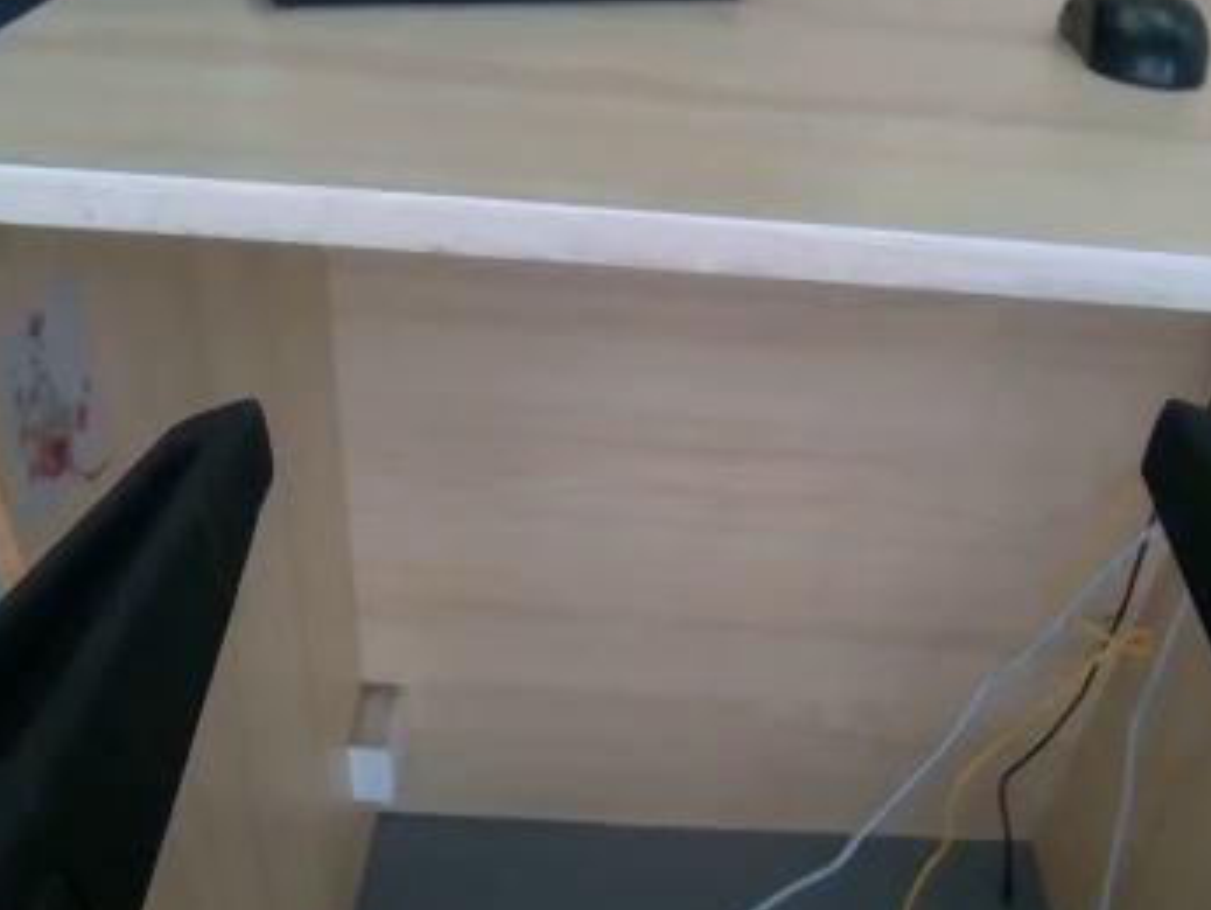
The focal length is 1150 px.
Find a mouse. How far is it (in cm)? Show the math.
Pixel: (1135, 26)
Endpoints: (1062, 36), (1205, 36)
Span in the image = 1205 - 1062 = 143 px
Physical span ~ 6.2 cm
Depth = focal length * physical span / span in the image = 1150 * 6.2 / 143 = 49.9 cm
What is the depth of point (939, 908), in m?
1.208
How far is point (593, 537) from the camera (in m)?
1.023
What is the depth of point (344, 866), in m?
1.100
